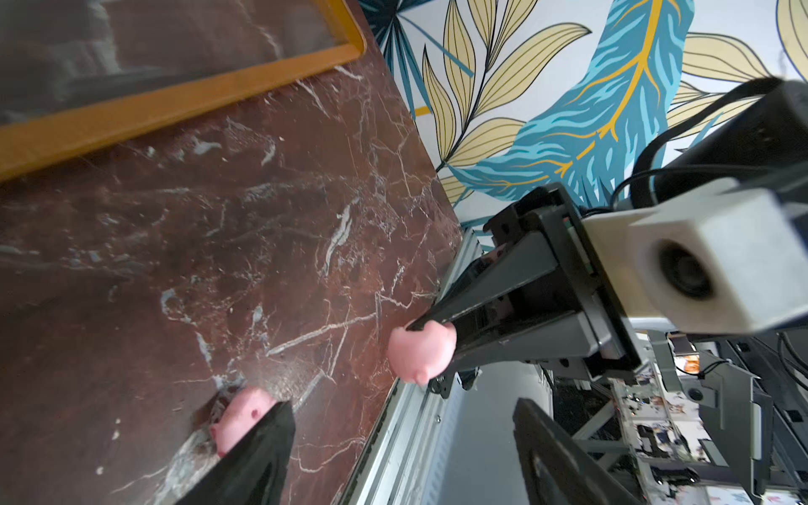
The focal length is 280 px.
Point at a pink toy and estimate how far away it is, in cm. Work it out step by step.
Position in the image: (419, 351)
Edges: (387, 348), (451, 356)
Apparent size = √((451 - 387)² + (356 - 348)²) = 64 px
Actual size ≈ 2.9 cm
Depth = focal length · actual size / apparent size = 280 · 2.9 / 64 = 12.7 cm
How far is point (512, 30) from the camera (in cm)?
51.8
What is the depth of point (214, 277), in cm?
22.3
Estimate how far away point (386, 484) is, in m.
0.30
